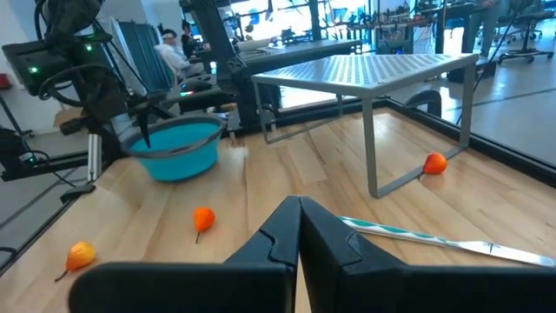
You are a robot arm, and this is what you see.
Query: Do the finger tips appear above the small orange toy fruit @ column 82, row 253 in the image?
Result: yes
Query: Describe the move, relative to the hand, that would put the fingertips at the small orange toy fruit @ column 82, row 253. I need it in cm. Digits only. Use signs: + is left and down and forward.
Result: 25.6, 18.2, 19.3
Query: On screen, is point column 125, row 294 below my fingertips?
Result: yes
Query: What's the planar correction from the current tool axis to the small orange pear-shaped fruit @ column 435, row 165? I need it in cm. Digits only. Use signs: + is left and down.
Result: -22.6, 10.0
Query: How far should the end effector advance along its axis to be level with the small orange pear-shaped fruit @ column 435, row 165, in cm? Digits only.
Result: 28.9
